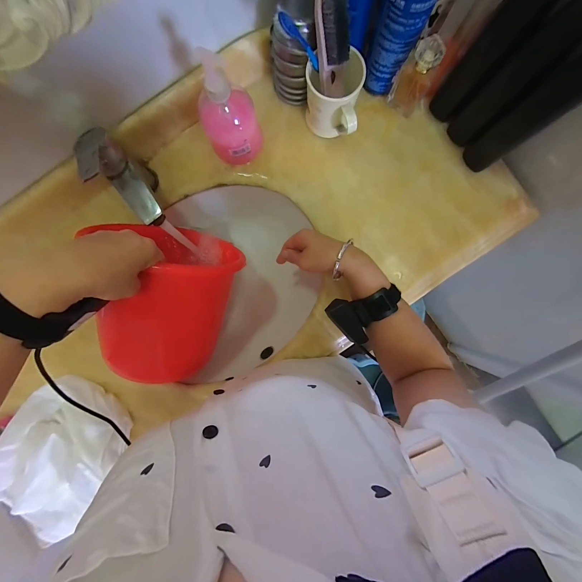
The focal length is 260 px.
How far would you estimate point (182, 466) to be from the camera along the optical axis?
20.0 cm

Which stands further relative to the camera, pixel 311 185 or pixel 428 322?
pixel 428 322

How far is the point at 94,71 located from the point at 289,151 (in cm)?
27.5

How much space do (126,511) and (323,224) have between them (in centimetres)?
42.1

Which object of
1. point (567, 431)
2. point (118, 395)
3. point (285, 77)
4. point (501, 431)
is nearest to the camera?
point (501, 431)

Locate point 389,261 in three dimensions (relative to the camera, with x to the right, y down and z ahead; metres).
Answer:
(0.174, -0.053, 0.460)

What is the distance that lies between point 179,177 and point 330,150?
264mm

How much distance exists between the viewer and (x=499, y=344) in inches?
36.45

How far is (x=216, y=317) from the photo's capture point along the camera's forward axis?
1.417 ft

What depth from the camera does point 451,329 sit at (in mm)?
1157

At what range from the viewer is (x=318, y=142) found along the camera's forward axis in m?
0.446

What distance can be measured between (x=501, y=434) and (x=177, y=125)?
0.565 metres

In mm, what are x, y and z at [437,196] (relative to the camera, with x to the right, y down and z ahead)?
(253, -163, 451)

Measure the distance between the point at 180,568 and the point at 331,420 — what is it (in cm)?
12.3

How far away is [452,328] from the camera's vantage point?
1.147 meters

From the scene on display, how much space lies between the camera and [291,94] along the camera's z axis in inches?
17.26

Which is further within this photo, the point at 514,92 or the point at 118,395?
the point at 118,395

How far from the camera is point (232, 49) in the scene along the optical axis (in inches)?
15.29

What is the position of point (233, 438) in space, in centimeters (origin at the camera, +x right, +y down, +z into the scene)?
(-4.7, 12.0, 21.3)

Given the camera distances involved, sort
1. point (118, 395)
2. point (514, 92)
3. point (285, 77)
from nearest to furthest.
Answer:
point (514, 92)
point (285, 77)
point (118, 395)

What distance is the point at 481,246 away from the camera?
17.67 inches

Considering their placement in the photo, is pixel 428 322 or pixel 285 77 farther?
pixel 428 322

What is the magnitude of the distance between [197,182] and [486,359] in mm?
1202
